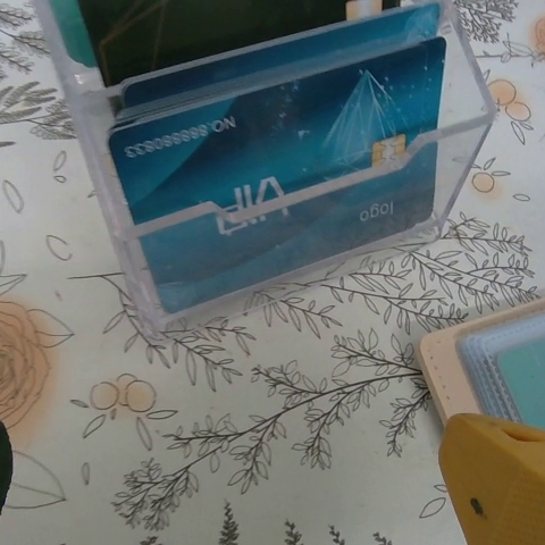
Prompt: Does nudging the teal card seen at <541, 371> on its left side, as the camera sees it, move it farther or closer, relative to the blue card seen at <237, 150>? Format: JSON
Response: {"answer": "farther"}

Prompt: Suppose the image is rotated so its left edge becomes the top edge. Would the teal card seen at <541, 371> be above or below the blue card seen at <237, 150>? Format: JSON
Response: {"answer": "below"}

